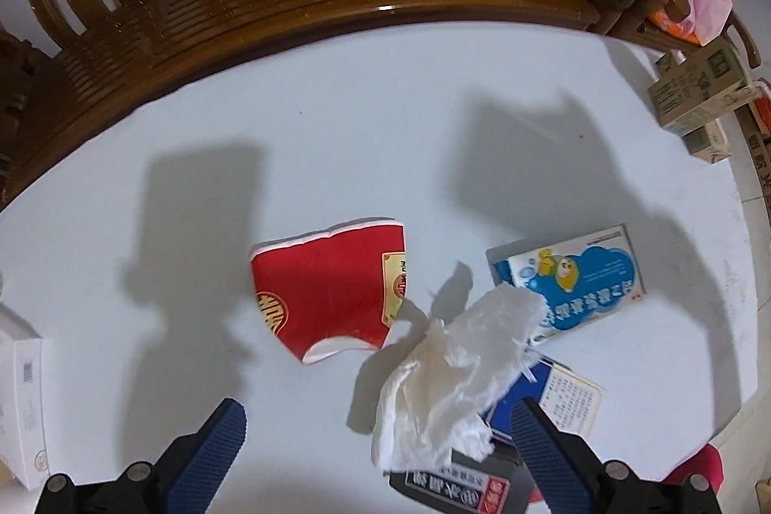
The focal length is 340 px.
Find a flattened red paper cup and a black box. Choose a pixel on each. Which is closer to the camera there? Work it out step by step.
Flattened red paper cup: at (330, 294), depth ≈ 19.9 cm
Black box: at (462, 492), depth ≈ 17.7 cm
Comparison: 17.7 < 19.9
Closer: black box
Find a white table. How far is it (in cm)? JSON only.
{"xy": [380, 145], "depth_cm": 22.0}
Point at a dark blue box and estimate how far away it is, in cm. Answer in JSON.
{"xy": [550, 398], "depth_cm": 18.9}
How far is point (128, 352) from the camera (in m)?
0.219
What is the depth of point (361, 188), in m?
0.221
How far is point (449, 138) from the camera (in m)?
0.220
